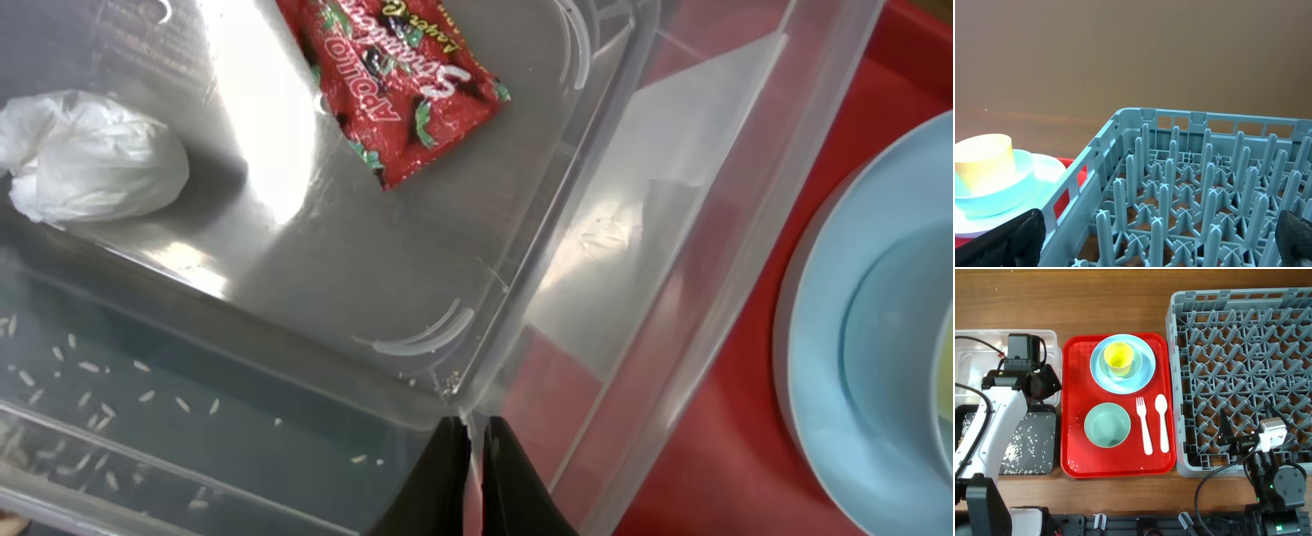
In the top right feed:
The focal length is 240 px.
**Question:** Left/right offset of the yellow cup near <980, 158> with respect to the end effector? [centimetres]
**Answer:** Left 23.0cm.

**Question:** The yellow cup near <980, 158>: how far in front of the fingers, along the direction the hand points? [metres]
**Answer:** Roughly 0.190m.

